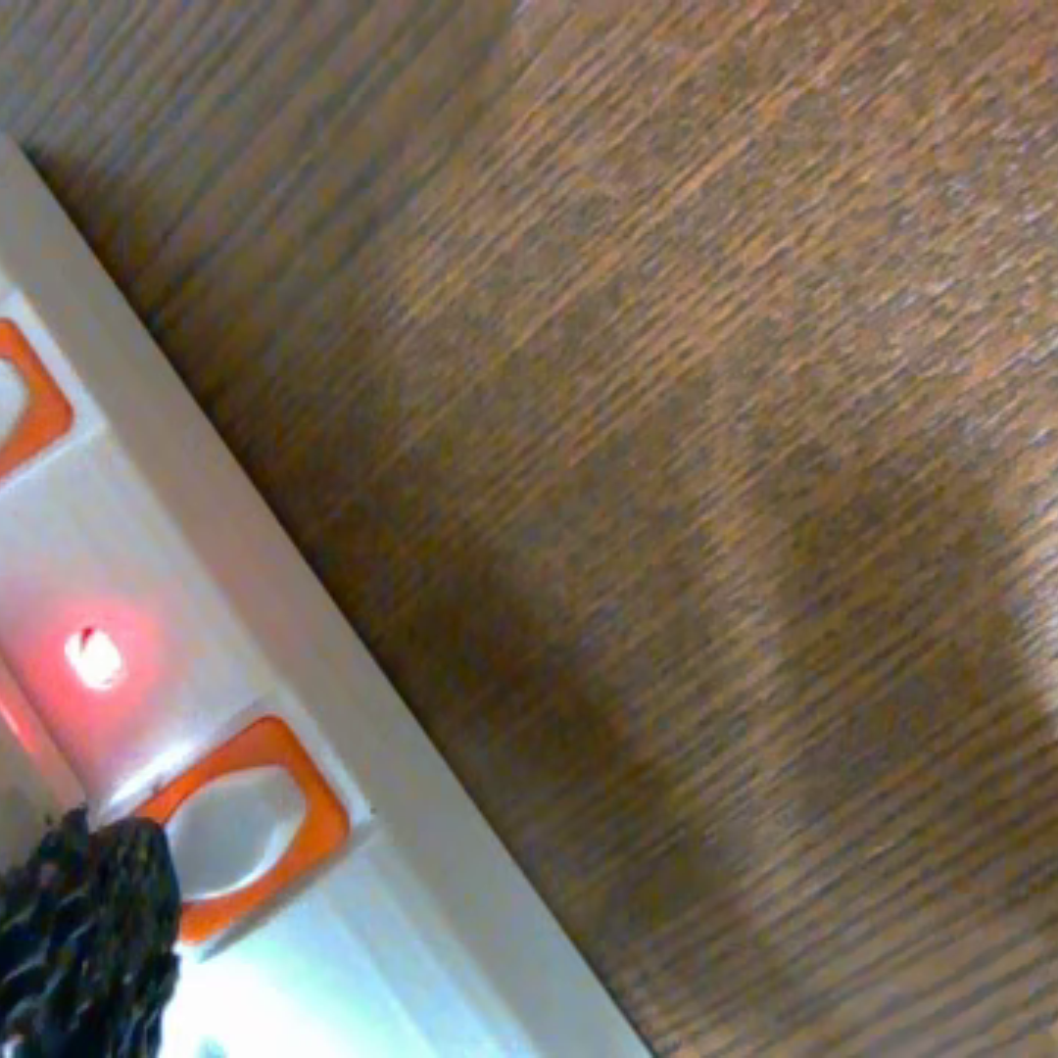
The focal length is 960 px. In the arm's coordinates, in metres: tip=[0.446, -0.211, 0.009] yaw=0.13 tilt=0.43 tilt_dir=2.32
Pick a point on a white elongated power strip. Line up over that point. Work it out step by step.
White elongated power strip: pixel (113, 556)
Spot straight below the gripper: (684, 806)
Error right in the picture ~ -0.057 m
Error up in the picture ~ 0.031 m
Picture right, in the arm's axes = (cos(yaw), sin(yaw)) = (cos(0.13), sin(0.13)) = (0.992, 0.130)
Picture up, in the arm's axes = (-sin(yaw), cos(yaw)) = (-0.130, 0.992)
Move = error right * picture right + error up * picture up = -0.057 * (0.992, 0.130) + 0.031 * (-0.130, 0.992) = (-0.061, 0.023) m
Target = tip + move = (0.446, -0.211) + (-0.061, 0.023) = (0.385, -0.188) m
Distance to move = sqrt((-0.061)**2 + 0.023**2) = 0.065 m
Lined up to begin with (within 0.02 m)? 0.065 >= 0.02, so no
